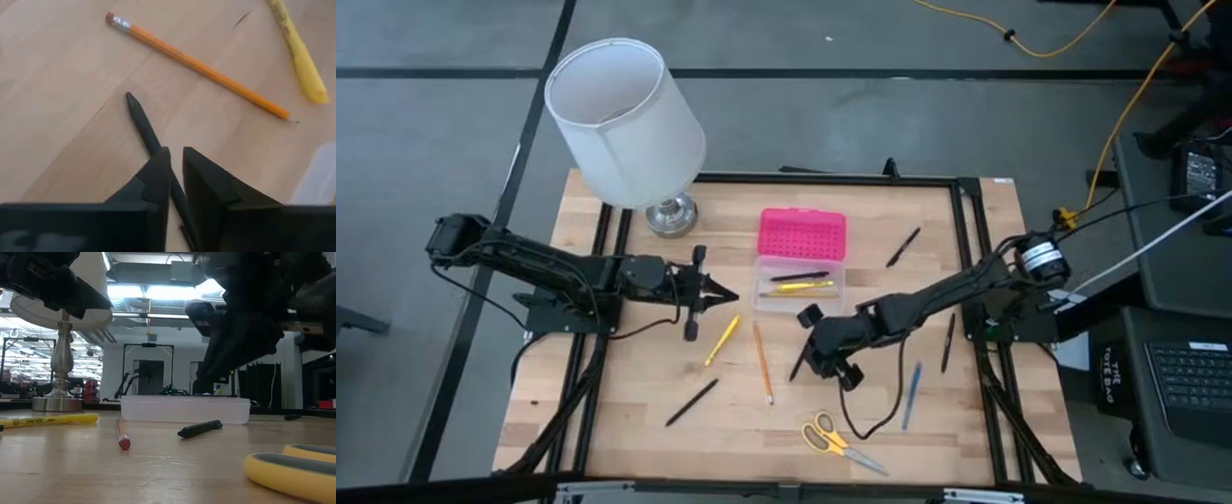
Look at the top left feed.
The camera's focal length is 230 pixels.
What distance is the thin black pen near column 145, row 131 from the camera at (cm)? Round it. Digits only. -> 16
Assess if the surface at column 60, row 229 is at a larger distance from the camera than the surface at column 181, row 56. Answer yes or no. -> no
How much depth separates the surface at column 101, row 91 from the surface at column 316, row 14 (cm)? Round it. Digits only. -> 10
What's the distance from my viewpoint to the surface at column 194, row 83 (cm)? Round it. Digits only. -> 19
